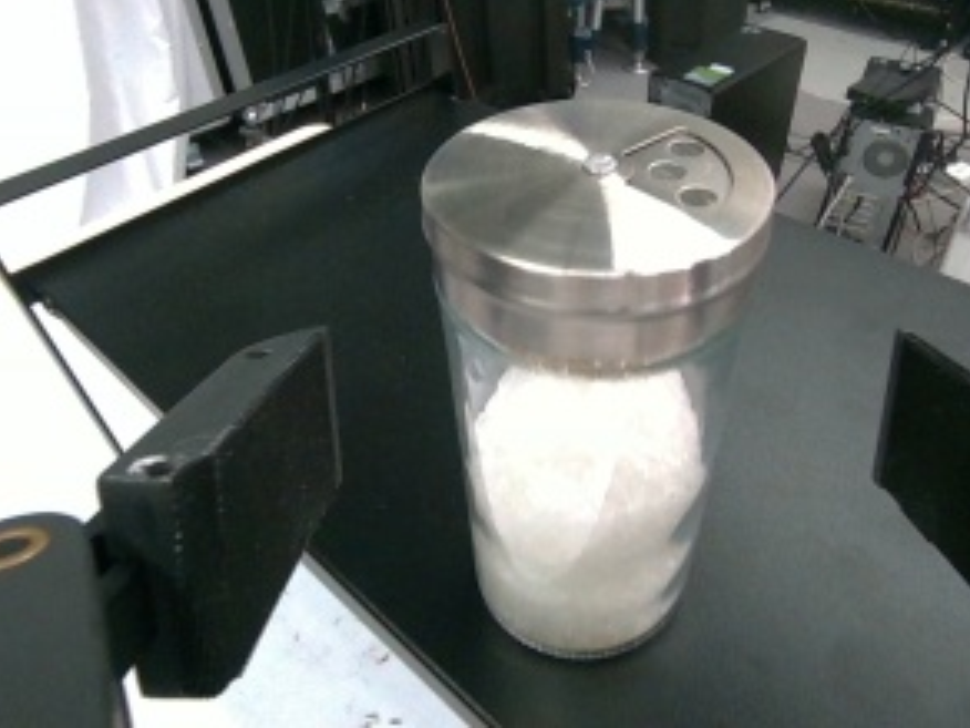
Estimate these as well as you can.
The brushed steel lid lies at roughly 10 cm from the camera.
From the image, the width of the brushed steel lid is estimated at 4 cm.
